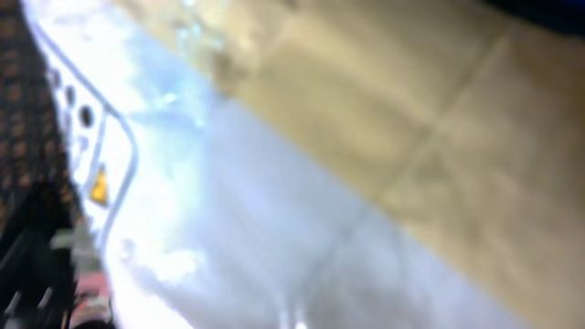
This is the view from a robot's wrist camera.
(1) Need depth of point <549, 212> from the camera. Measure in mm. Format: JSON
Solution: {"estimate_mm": 168}
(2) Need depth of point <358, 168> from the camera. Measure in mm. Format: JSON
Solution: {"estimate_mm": 202}
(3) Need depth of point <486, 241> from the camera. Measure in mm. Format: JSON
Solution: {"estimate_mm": 179}
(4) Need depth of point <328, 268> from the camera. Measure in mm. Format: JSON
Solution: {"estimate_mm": 202}
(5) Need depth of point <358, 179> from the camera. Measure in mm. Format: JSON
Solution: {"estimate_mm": 201}
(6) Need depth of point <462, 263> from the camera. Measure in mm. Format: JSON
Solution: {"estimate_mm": 181}
